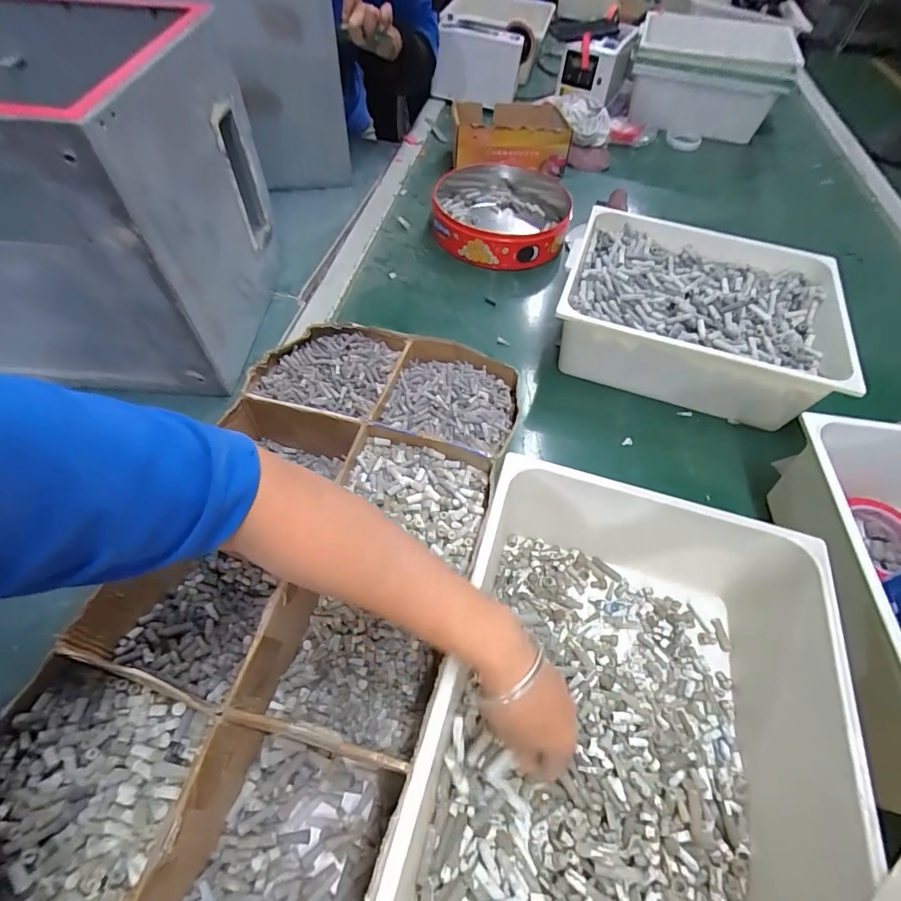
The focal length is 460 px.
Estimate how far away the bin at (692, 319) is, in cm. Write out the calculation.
Endpoints: (556, 305), (862, 374)
Actual size ≈ 45.7 cm
Size in pixels = √((862 − 556)² + (374 − 305)²) = 314 px
Depth = focal length × actual size / size in pixels = 460 × 45.7 / 314 = 66.9 cm
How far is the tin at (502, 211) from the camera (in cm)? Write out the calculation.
Endpoints: (431, 215), (572, 215)
Actual size ≈ 26.8 cm
Size in pixels = 572 − 431 = 141 px
Depth = focal length × actual size / size in pixels = 460 × 26.8 / 141 = 87.4 cm
